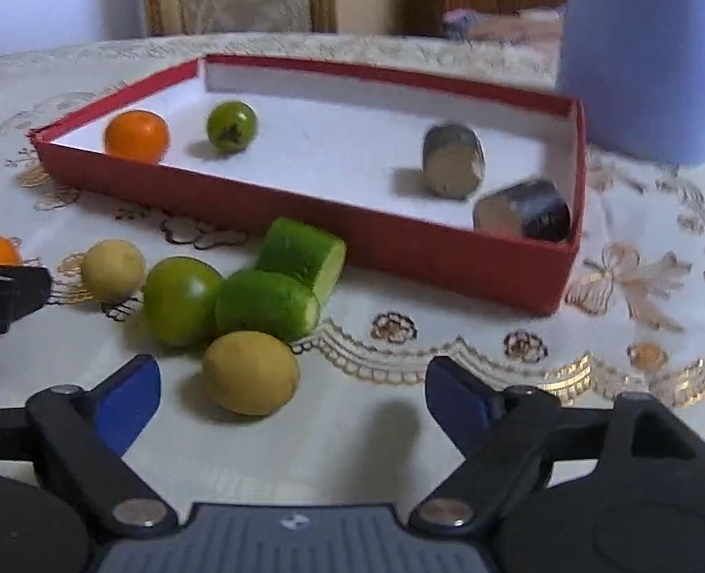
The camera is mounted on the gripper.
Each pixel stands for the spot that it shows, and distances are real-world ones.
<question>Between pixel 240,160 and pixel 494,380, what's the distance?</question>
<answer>~21.6 cm.</answer>
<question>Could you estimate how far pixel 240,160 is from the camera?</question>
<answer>~32.0 cm.</answer>
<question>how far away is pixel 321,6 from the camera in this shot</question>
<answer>~101.9 cm.</answer>
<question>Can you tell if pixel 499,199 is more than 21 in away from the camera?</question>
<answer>Nope.</answer>
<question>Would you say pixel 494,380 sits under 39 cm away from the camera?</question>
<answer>Yep.</answer>
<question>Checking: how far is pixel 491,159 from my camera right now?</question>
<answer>~31.8 cm.</answer>
